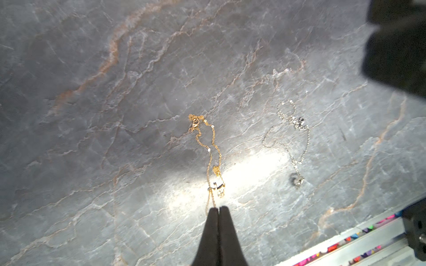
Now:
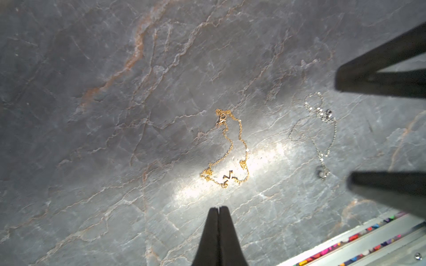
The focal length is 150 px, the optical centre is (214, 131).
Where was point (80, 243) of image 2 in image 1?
[45, 249]
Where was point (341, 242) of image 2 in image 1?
[320, 253]
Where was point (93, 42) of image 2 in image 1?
[69, 47]
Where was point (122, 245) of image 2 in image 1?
[90, 252]
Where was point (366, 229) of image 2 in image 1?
[345, 240]
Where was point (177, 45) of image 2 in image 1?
[152, 52]
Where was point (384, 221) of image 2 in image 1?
[363, 231]
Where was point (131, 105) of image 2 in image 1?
[104, 108]
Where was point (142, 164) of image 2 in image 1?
[114, 168]
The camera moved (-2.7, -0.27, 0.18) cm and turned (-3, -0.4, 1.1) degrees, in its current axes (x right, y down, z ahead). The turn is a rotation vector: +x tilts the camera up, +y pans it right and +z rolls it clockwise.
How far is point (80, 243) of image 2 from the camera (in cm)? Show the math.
Same point in image 1: (45, 249)
Lens distortion: small, but non-square pixels can throw off triangulation
Depth ≈ 15.6 cm
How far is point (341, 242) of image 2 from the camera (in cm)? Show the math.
Same point in image 1: (320, 253)
Lens distortion: small, but non-square pixels can throw off triangulation
Depth ≈ 19.4 cm
